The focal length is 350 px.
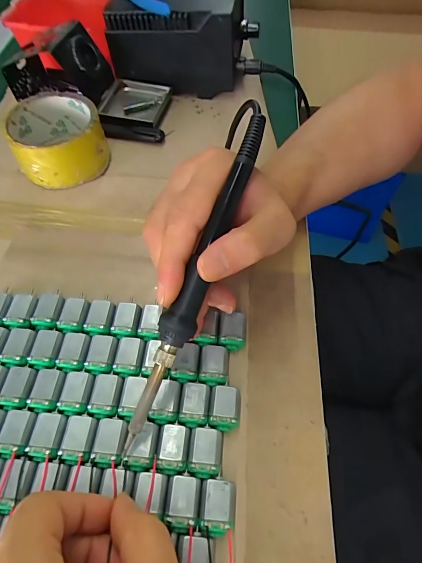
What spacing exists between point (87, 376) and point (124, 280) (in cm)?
8.2

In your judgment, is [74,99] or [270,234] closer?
[270,234]

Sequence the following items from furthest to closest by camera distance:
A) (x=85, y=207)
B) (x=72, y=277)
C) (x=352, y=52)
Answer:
(x=352, y=52)
(x=85, y=207)
(x=72, y=277)

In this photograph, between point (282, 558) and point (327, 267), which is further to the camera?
point (327, 267)

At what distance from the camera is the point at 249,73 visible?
40.6 centimetres

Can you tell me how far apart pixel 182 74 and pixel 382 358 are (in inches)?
14.94

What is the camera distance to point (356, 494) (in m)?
0.313

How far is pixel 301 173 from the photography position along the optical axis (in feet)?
0.887

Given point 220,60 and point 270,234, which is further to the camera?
point 220,60

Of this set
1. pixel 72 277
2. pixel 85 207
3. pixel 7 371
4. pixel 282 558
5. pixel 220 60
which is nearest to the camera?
pixel 282 558

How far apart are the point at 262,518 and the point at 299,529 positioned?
0.072 ft

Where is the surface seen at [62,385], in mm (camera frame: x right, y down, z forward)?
(-98, 68, 232)

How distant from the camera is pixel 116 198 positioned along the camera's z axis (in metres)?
0.331

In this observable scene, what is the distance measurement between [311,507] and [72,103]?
15.51 inches

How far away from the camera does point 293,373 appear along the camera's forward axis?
25.1 centimetres

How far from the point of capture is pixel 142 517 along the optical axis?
167 mm

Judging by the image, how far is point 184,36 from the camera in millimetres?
366

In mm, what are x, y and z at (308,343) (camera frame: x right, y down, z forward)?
(73, 46, 264)

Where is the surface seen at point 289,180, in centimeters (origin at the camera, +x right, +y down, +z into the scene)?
(5.8, -7.4, 26.0)

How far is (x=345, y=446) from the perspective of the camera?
342 mm

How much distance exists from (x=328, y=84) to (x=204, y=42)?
0.582 meters

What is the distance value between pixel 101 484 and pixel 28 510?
63 mm

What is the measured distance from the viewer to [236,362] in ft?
0.838
